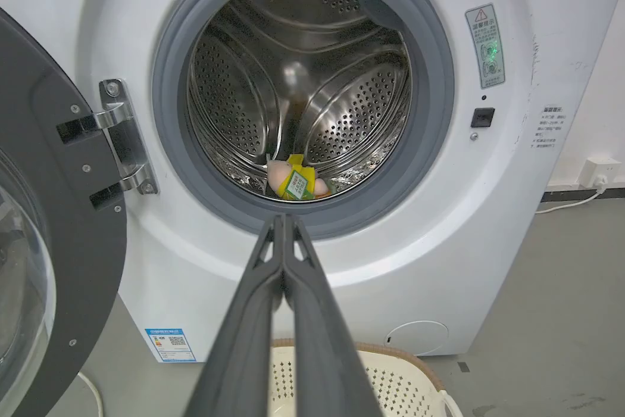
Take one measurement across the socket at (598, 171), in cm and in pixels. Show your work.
Actual span ≈ 10.1 cm
Opposite edges: (591, 187), (605, 158)
Apparent span = sqrt((605 - 591)^2 + (187 - 158)^2) = 32 px
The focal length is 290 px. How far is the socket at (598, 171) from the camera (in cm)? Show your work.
Distance from the camera = focal length * actual span / apparent span = 290 * 10.1 / 32 = 91.5 cm
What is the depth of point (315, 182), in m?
0.541
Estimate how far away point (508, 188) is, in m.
0.349
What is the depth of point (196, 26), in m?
0.282
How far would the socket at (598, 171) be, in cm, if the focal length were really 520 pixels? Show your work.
Distance from the camera = focal length * actual span / apparent span = 520 * 10.1 / 32 = 164.1 cm
